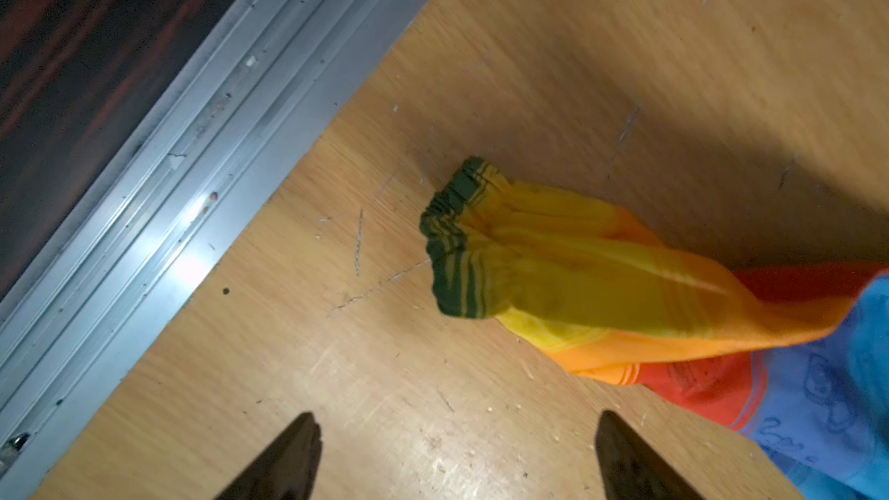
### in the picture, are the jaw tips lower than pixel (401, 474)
No.

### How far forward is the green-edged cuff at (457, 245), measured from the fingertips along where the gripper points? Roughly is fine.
5 cm.

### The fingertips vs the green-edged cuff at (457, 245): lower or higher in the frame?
Lower.

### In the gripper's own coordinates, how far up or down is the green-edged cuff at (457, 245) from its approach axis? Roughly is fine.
Up 3 cm.

